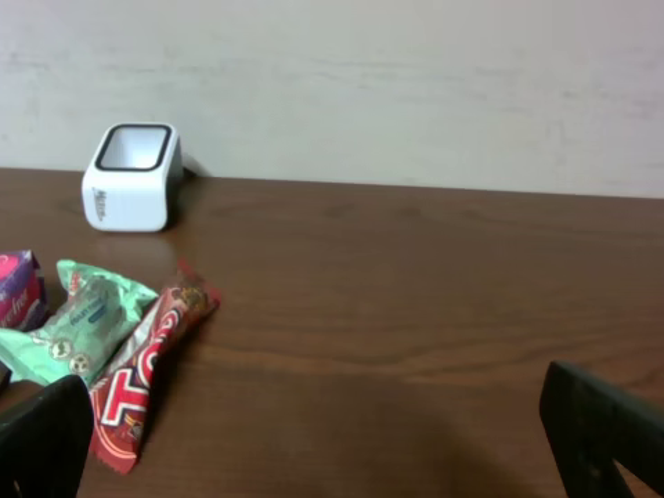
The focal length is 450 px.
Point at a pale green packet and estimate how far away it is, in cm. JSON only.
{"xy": [68, 347], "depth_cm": 28.1}
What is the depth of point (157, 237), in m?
0.480
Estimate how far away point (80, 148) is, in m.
0.614
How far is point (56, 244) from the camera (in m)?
0.462
